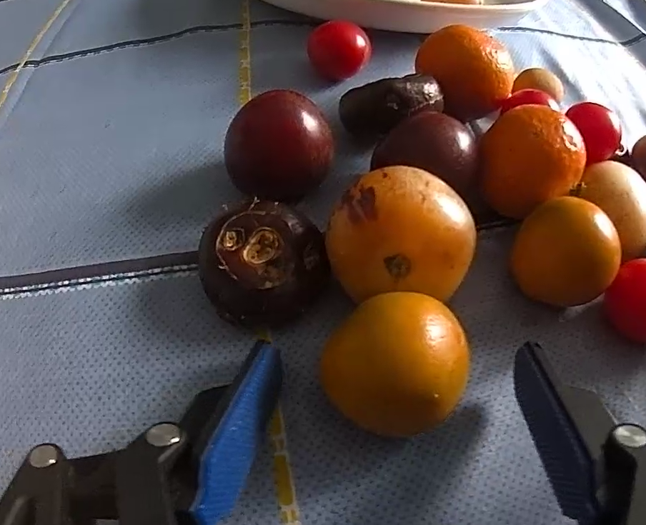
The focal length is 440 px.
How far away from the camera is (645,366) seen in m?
0.12

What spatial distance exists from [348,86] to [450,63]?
0.186 feet

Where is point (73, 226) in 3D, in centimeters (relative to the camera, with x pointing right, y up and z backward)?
(-10.1, 1.3, -15.6)

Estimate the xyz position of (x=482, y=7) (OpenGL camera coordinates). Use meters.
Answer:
(0.083, 0.141, -0.201)

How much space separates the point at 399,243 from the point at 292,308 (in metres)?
0.04

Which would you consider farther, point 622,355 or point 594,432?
point 622,355

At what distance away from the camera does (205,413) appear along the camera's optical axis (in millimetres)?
89

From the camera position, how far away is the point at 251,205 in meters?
0.14

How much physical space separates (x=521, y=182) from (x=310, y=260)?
7.9 centimetres

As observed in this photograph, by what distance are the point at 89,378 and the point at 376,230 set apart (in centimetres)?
10.1

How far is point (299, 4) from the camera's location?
8.57 inches

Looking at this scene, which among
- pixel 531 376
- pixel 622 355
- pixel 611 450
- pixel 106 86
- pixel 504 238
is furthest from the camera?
pixel 106 86

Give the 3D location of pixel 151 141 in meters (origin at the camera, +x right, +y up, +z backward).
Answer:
(-0.079, 0.053, -0.183)

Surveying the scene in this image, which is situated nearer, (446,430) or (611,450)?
(611,450)

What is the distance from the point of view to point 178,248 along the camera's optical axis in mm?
153

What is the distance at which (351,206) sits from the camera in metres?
0.12

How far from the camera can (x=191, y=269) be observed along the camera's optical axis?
0.486ft

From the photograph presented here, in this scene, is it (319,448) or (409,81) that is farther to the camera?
(409,81)

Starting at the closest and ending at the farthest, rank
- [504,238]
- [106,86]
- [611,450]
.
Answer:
[611,450]
[504,238]
[106,86]

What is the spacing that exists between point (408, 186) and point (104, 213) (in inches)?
4.70

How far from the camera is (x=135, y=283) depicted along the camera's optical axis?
0.14m

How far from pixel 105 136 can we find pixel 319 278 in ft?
0.43

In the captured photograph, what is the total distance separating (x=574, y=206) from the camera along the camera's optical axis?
127 mm
